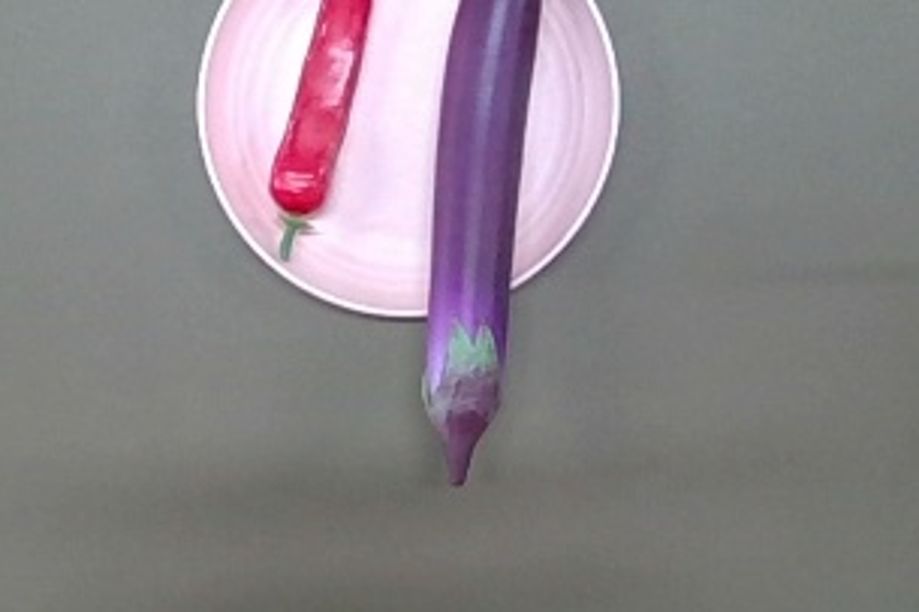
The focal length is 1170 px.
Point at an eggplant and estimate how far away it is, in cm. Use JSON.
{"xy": [492, 34], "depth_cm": 51.2}
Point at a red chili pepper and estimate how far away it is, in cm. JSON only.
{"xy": [305, 161], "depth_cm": 54.6}
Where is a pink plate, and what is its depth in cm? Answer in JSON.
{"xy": [360, 257], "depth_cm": 57.2}
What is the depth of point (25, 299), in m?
0.59
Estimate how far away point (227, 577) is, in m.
0.59
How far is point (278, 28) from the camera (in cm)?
55.9
